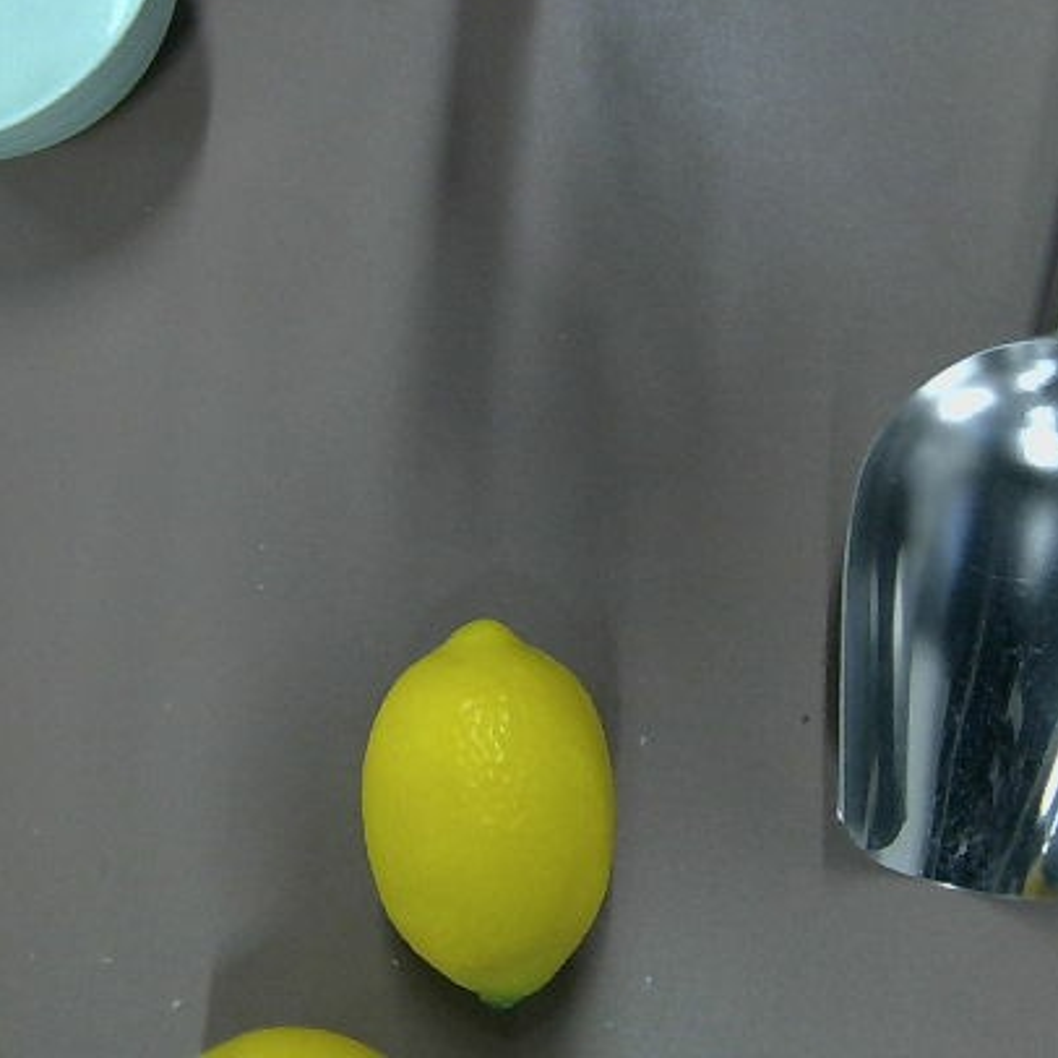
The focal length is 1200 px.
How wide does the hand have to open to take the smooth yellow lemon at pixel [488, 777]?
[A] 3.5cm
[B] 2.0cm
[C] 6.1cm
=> [C]
